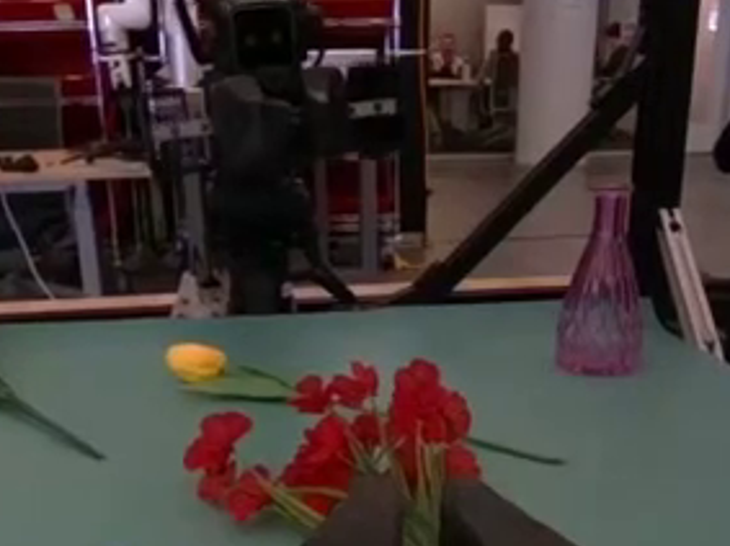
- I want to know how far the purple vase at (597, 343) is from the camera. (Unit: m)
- 0.662 meters
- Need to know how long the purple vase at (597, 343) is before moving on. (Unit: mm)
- 144 millimeters
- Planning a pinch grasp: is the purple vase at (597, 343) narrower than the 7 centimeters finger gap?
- Yes
